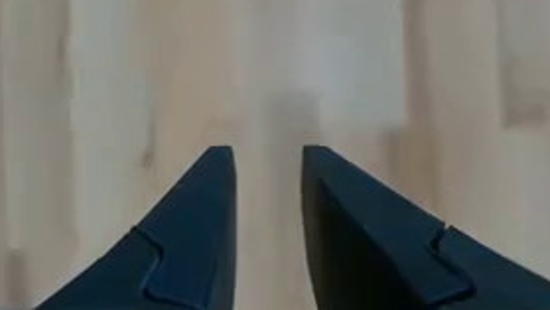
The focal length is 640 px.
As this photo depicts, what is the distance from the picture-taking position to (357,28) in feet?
1.047

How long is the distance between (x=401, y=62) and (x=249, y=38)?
0.077m

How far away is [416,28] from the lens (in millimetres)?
315

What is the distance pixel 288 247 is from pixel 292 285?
0.018 meters

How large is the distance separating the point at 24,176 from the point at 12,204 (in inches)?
0.67

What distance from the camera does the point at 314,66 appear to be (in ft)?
1.061

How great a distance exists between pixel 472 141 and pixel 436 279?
0.855 ft

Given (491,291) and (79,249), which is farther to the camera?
(79,249)

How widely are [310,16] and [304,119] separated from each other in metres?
0.052

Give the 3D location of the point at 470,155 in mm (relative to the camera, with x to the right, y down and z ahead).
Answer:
(92, -1, 316)

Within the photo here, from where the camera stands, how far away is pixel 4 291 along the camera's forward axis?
356 mm

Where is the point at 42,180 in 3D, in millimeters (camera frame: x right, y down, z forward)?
(-128, 14, 349)

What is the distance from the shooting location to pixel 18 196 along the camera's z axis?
352 millimetres

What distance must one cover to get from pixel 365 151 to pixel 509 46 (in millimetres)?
84

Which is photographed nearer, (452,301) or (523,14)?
(452,301)

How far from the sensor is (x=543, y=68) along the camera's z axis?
30.8 centimetres

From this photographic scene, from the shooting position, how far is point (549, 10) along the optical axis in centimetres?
30.6

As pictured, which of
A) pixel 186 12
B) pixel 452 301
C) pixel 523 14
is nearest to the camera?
pixel 452 301

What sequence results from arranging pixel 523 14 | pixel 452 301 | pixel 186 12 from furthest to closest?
pixel 186 12, pixel 523 14, pixel 452 301

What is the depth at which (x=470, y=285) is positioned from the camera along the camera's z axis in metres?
0.066

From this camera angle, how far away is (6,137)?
0.351m

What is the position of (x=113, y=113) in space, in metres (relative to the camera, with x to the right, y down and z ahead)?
(-0.087, -0.023, 0.340)

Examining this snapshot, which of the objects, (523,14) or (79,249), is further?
(79,249)
